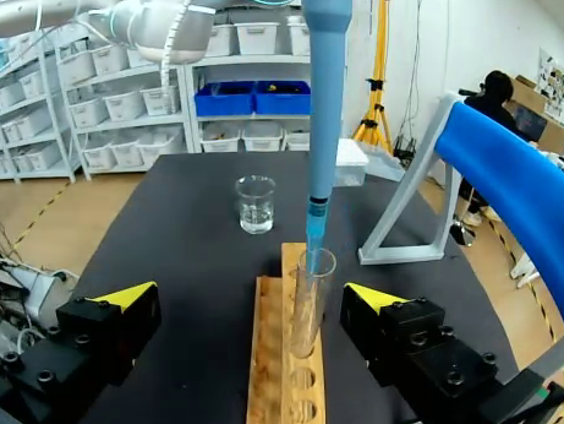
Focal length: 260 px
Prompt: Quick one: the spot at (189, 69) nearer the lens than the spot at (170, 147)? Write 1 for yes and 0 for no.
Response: 1

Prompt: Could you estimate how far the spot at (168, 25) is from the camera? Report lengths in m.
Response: 0.24 m

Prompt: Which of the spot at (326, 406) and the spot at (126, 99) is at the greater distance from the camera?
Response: The spot at (126, 99)

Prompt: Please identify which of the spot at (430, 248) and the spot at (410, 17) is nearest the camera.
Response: The spot at (430, 248)

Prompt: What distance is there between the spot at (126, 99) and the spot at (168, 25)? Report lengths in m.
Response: 1.82 m

